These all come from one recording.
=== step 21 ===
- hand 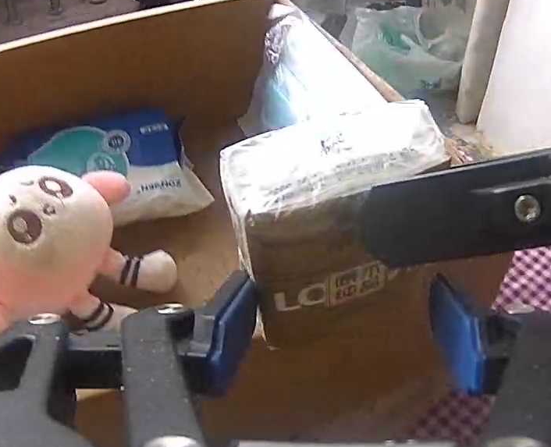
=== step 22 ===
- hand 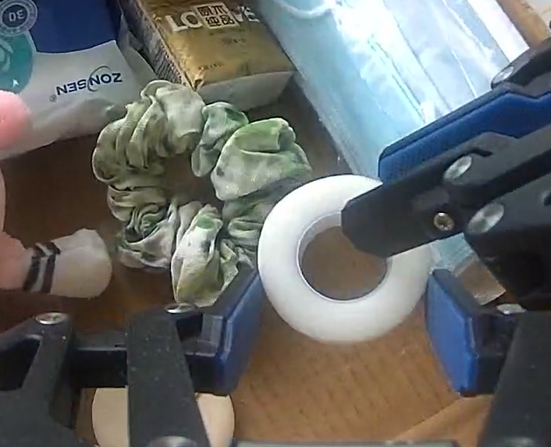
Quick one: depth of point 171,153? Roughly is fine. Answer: 223 mm.
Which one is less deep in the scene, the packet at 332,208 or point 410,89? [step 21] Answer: The packet at 332,208.
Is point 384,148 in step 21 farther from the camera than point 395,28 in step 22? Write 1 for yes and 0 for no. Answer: 0
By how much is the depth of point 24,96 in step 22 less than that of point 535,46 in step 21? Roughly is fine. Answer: 818 mm.
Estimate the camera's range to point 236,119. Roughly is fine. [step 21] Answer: 493 mm.
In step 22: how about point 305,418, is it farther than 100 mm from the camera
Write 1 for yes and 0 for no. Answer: 1
